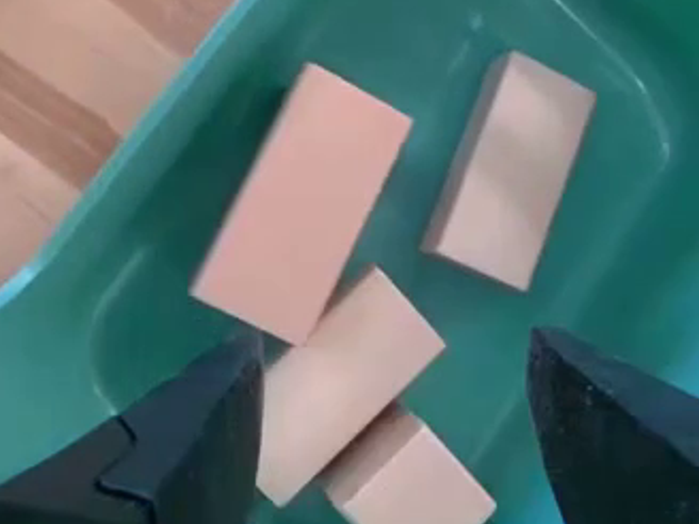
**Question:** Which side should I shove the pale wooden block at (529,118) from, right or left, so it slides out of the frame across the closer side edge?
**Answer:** Left.

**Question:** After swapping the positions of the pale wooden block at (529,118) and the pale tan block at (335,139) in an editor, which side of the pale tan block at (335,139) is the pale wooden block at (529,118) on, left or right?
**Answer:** Left.

